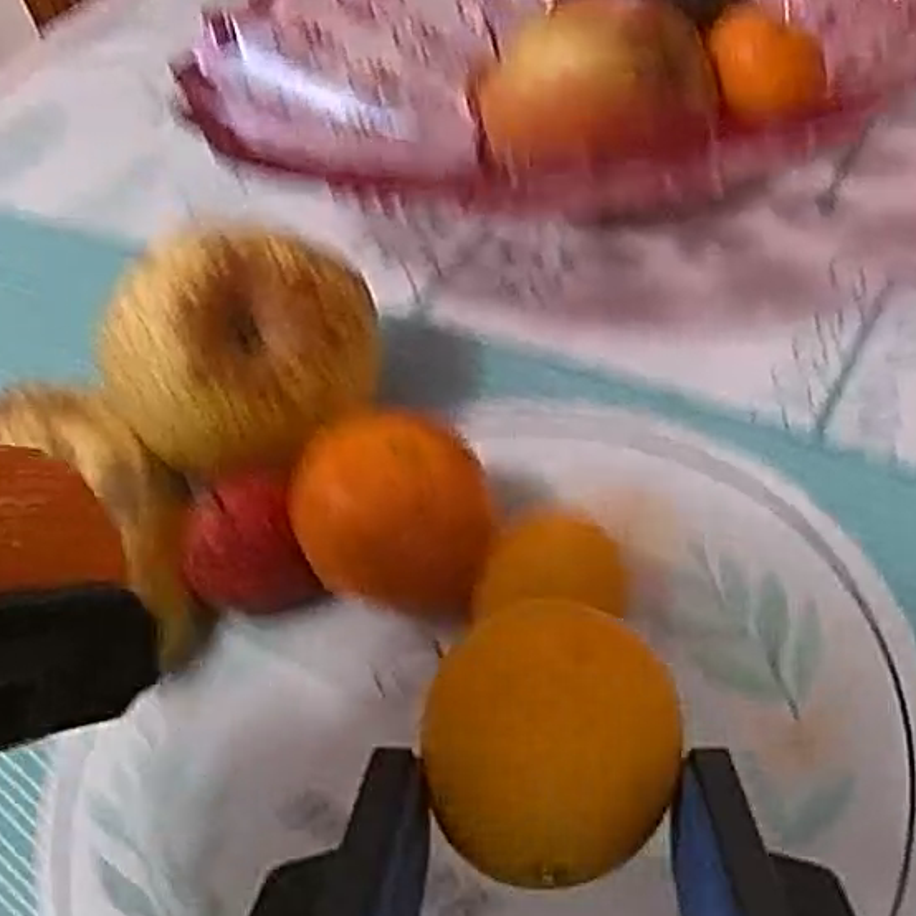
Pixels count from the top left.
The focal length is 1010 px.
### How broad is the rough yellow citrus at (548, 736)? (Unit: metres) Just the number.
0.03

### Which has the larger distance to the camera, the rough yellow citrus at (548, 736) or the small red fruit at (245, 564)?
small red fruit

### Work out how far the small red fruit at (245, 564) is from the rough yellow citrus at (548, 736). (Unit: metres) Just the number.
0.14

